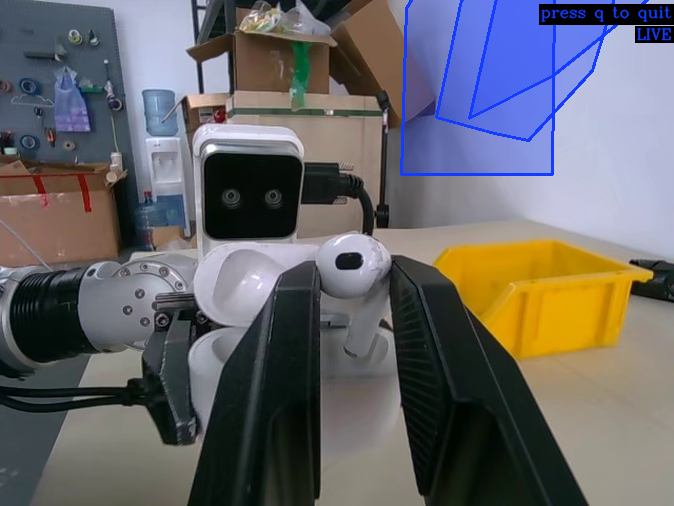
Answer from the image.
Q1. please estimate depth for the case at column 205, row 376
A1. 11.1 centimeters

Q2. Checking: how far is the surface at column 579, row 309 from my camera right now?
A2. 37.0 centimeters

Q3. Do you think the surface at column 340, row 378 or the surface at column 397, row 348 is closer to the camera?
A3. the surface at column 397, row 348

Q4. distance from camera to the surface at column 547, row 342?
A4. 37.5 centimeters

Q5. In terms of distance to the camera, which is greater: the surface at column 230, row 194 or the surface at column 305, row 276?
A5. the surface at column 230, row 194

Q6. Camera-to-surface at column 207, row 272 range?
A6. 12.9 centimeters

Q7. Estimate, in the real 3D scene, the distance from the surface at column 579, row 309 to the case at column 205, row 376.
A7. 36.5 centimeters

